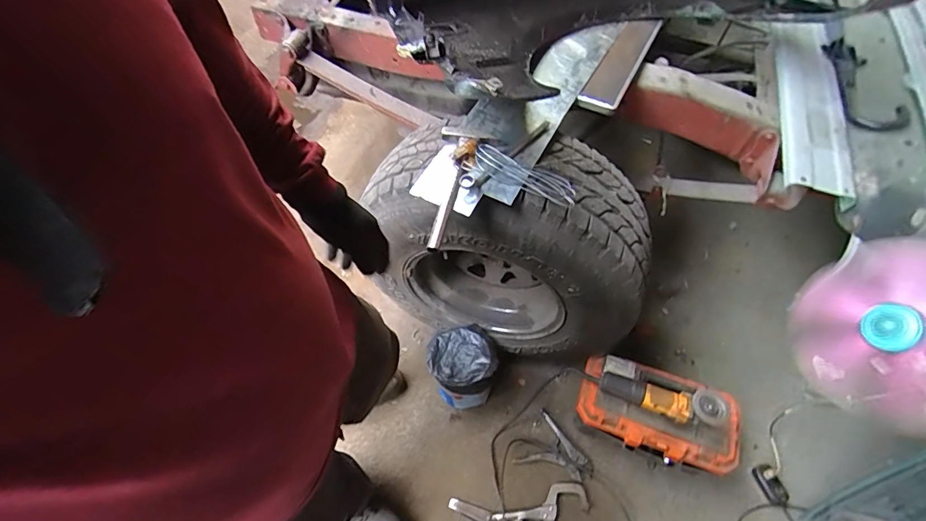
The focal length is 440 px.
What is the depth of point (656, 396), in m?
1.014
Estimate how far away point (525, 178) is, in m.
0.808
